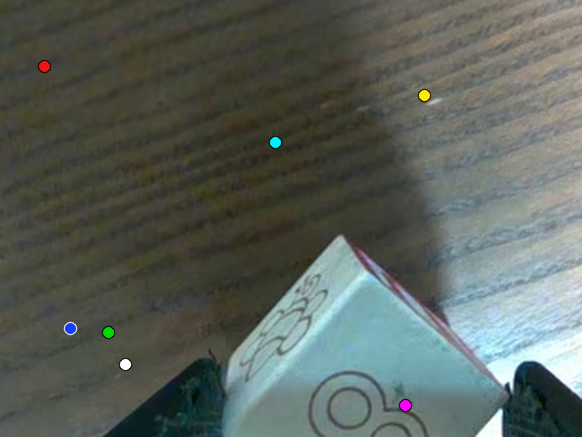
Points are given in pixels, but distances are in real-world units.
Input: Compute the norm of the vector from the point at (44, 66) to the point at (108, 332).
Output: ~1.9 inches
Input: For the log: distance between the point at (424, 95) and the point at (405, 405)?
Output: ~2.2 inches
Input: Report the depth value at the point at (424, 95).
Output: ~4.4 inches
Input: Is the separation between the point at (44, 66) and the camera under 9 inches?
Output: Yes
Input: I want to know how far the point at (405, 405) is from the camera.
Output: ~3.4 inches
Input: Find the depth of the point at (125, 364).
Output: ~4.6 inches
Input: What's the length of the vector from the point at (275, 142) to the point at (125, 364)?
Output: ~1.9 inches
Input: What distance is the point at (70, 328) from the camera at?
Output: ~4.5 inches
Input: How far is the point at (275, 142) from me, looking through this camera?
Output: ~4.4 inches
